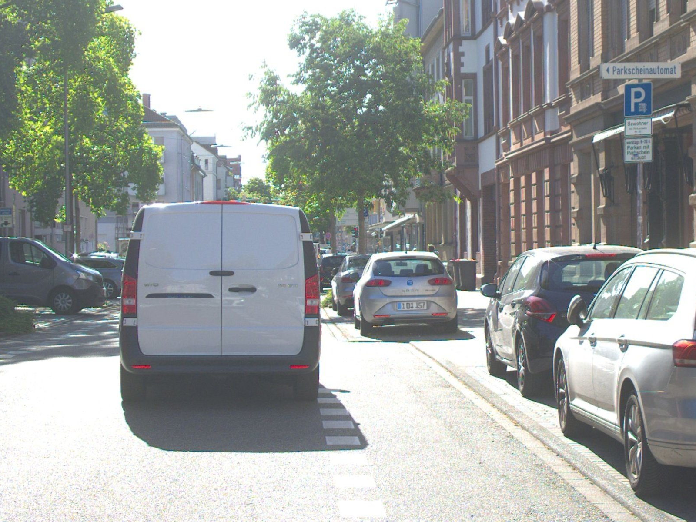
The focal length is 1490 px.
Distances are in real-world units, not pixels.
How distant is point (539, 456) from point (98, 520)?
12.5 ft

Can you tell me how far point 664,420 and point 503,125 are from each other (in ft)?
135

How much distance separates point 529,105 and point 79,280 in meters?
14.0

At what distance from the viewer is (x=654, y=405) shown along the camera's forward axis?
27.6ft

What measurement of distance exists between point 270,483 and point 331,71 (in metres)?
33.2

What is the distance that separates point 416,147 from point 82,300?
10963mm

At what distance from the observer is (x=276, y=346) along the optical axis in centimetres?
1319

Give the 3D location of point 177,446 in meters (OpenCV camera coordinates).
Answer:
(-1.25, 1.36, 10.98)

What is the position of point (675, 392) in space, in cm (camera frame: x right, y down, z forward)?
(184, 73, 835)

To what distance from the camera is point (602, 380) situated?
1068 centimetres

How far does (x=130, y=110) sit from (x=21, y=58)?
728 cm

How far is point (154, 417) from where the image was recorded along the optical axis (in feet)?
42.1

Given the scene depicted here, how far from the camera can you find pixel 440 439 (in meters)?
11.6

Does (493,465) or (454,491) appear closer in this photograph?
(454,491)

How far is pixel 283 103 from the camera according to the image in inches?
1636

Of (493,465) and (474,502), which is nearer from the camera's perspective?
(474,502)

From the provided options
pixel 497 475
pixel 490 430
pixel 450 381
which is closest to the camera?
pixel 497 475

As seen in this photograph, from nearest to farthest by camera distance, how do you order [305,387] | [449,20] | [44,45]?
[305,387] < [44,45] < [449,20]

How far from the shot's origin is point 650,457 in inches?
349

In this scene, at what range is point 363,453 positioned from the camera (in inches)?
425

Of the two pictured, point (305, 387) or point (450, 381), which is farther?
point (450, 381)

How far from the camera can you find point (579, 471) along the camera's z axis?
1024 centimetres

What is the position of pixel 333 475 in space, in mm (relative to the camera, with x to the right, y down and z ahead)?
(-92, 1384, 9700)
